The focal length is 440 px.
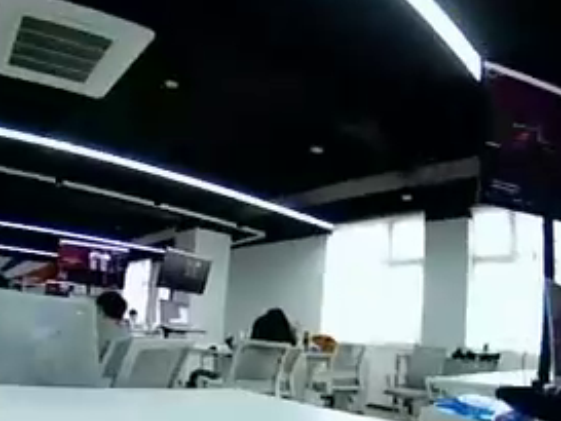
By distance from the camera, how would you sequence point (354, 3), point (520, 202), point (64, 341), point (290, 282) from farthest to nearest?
point (290, 282) → point (354, 3) → point (64, 341) → point (520, 202)

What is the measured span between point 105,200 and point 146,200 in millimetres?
589

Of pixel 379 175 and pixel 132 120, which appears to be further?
pixel 379 175

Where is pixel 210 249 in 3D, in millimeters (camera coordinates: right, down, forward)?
(-1039, 570, 6390)

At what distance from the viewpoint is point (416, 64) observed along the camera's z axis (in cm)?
284.0

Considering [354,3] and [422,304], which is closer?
[354,3]

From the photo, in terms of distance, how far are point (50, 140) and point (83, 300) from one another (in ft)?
9.96

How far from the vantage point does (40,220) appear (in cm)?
562.7

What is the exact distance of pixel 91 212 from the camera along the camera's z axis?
5922 mm

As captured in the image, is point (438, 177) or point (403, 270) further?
point (403, 270)

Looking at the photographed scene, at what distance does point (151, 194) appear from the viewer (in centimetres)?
543.8

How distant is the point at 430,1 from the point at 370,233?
4263mm

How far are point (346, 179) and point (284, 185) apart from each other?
74.4cm

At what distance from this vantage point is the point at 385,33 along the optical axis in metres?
2.57

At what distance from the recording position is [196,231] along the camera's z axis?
633.0 centimetres

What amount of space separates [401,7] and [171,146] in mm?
2643

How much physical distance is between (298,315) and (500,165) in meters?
5.34

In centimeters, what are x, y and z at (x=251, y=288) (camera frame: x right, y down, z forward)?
(-44.2, 119.9, 658.3)

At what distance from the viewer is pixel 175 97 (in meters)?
3.32

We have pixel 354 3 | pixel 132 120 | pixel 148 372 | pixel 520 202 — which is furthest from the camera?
pixel 132 120

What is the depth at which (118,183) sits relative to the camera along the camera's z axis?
515.3 cm

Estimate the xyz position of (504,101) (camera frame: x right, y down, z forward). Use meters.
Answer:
(0.537, -0.293, 0.937)

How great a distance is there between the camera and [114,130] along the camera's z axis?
12.281 feet
